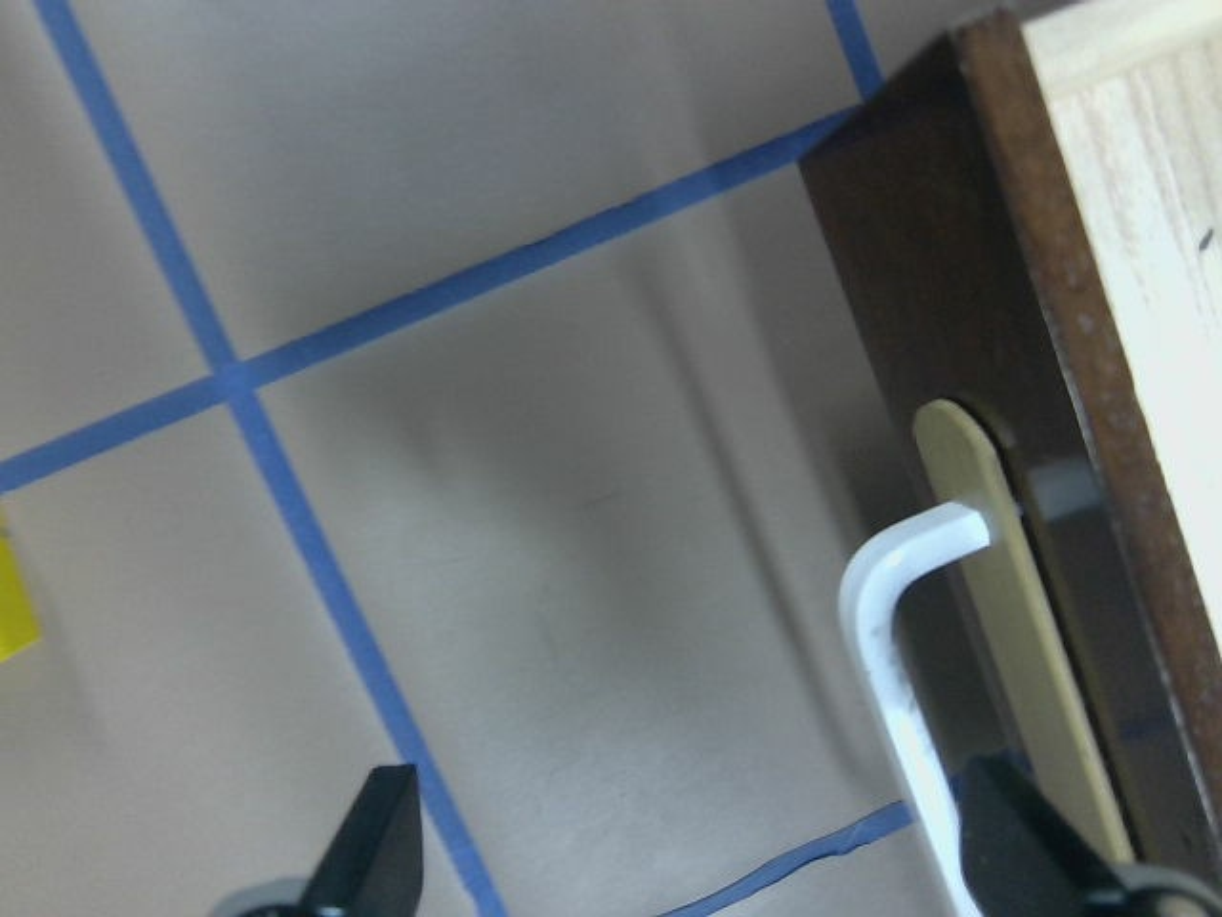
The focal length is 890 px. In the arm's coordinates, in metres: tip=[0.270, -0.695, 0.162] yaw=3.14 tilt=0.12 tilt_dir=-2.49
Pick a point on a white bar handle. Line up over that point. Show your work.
White bar handle: at (944, 533)
Spot straight below the gripper: (613, 605)
Offset right in the picture ~ 0.054 m
Offset up in the picture ~ 0.042 m
Picture right, in the arm's axes = (cos(yaw), sin(yaw)) = (cos(3.14), sin(3.14)) = (-1.000, 0.002)
Picture up, in the arm's axes = (-sin(yaw), cos(yaw)) = (-0.002, -1.000)
Move = offset right * picture right + offset up * picture up = 0.054 * (-1.000, 0.002) + 0.042 * (-0.002, -1.000) = (-0.054, -0.042) m
New position = tip + move = (0.270, -0.695) + (-0.054, -0.042) = (0.216, -0.737) m
Distance to move = sqrt((-0.054)**2 + (-0.042)**2) = 0.068 m
Lined up before the move (within 0.02 m)? 0.068 >= 0.02, so no
